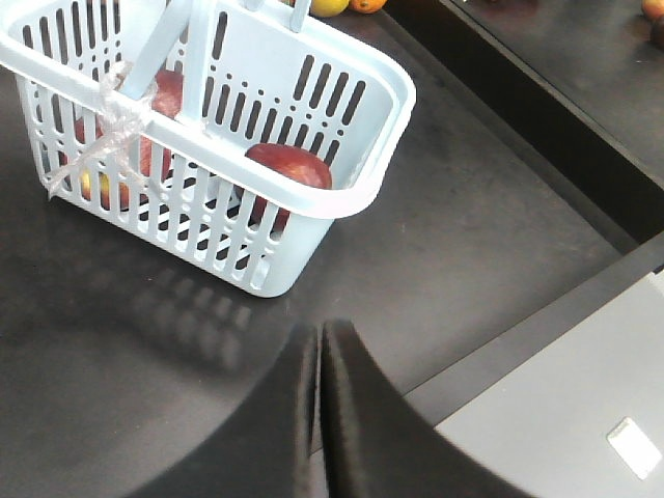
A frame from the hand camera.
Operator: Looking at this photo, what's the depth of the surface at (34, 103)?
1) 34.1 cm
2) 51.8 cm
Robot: 1
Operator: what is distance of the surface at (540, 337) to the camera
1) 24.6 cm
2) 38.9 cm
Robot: 2
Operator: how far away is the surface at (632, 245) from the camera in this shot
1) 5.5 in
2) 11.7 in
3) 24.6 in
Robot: 3
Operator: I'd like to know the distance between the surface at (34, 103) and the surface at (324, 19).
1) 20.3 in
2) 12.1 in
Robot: 1
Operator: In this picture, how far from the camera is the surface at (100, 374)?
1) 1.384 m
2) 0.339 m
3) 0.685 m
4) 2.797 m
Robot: 2
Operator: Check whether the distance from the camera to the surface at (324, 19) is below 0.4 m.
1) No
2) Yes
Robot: 1
